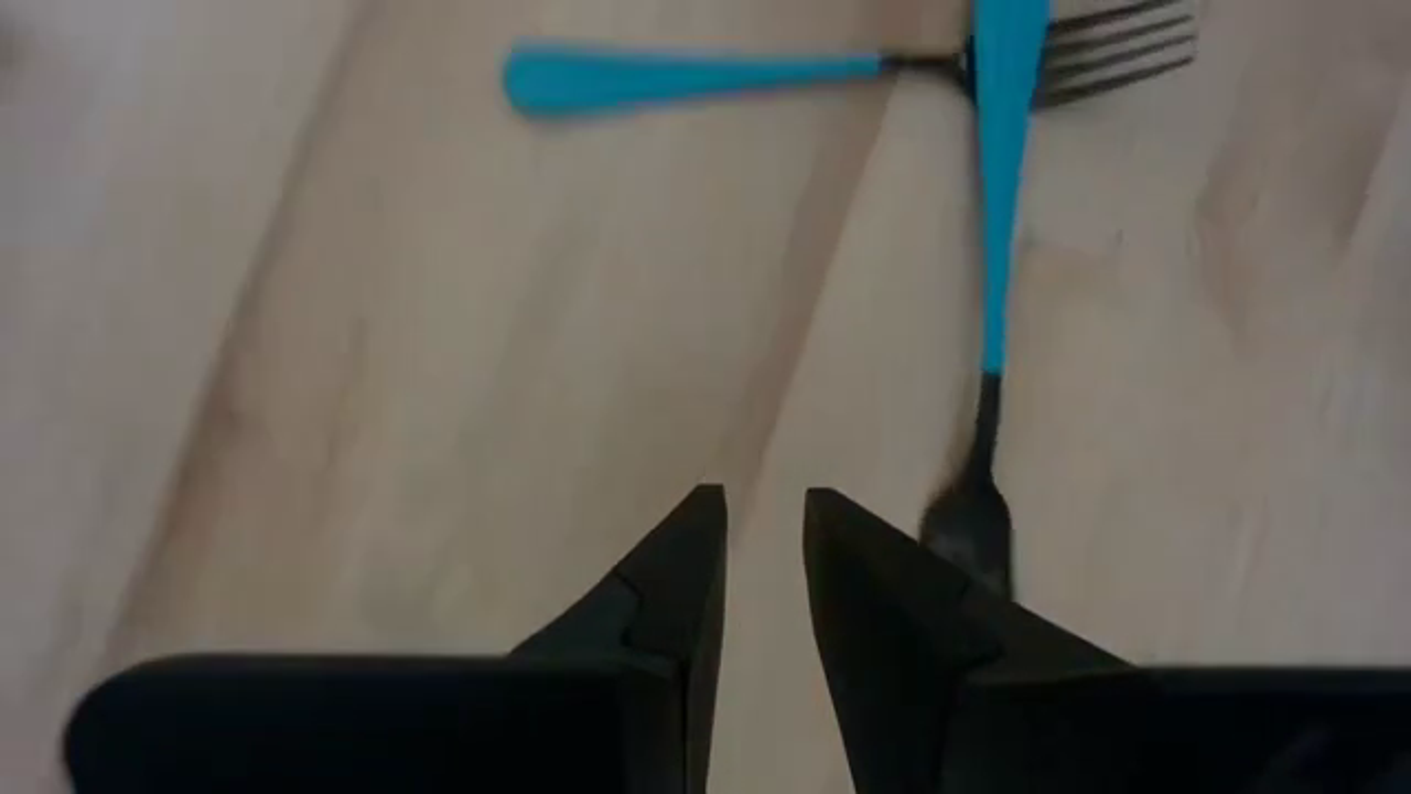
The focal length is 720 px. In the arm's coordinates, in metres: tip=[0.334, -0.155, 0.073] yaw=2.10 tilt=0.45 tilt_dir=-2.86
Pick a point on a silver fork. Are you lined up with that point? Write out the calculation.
Silver fork: at (1110, 47)
Where the gripper would land: (714, 504)
Gap right in the picture ≈ 0.111 m
Gap up in the picture ≈ 0.126 m
Picture right, in the arm's axes = (cos(yaw), sin(yaw)) = (cos(2.10), sin(2.10)) = (-0.505, 0.863)
Picture up, in the arm's axes = (-sin(yaw), cos(yaw)) = (-0.863, -0.505)
Move = gap right × picture right + gap up × picture up = 0.111 × (-0.505, 0.863) + 0.126 × (-0.863, -0.505) = (-0.165, 0.032) m
New position = tip + move = (0.334, -0.155) + (-0.165, 0.032) = (0.169, -0.123) m
Length of the move = √((-0.165)² + 0.032²) = 0.168 m
Lined up (within 0.02 m)? 0.168 ≥ 0.02, so no
